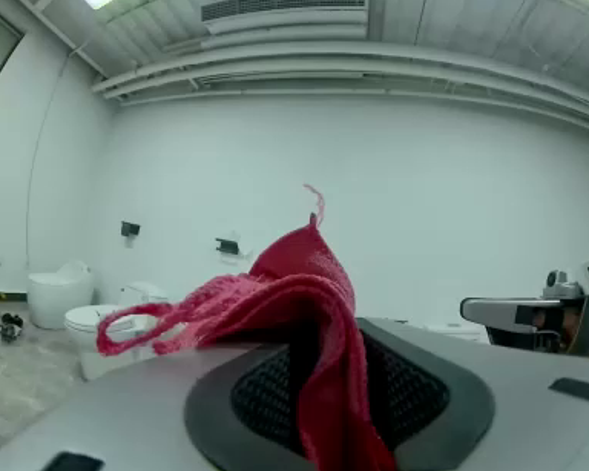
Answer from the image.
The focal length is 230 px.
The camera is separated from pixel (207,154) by 1972 millimeters.
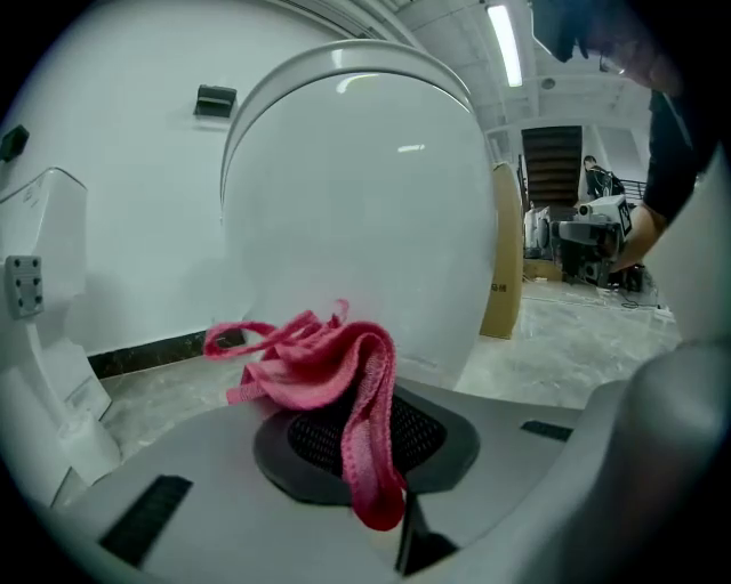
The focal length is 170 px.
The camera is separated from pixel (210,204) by 484 millimeters.
